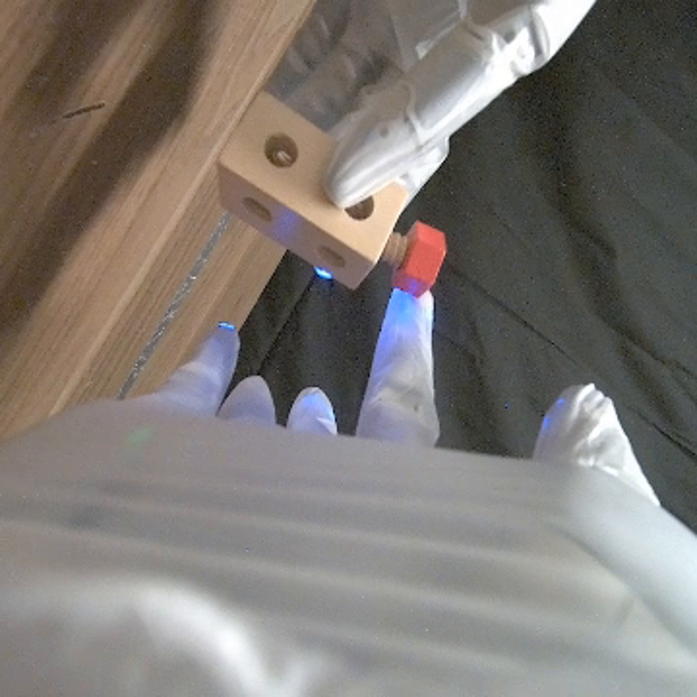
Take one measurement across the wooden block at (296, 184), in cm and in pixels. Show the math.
Real span ≈ 5.7 cm
Edges: (231, 140), (384, 245)
Span in the image = √((384 - 231)² + (245 - 140)²) = 186 px
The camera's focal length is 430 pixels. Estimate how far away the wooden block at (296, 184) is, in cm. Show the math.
Depth = focal length × real span / span in the image = 430 × 5.7 / 186 = 13.2 cm
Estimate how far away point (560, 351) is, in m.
0.675
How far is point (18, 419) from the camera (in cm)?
25.0
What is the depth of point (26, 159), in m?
0.168
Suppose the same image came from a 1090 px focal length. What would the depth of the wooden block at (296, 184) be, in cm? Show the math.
Depth = focal length × real span / span in the image = 1090 × 5.7 / 186 = 33.4 cm
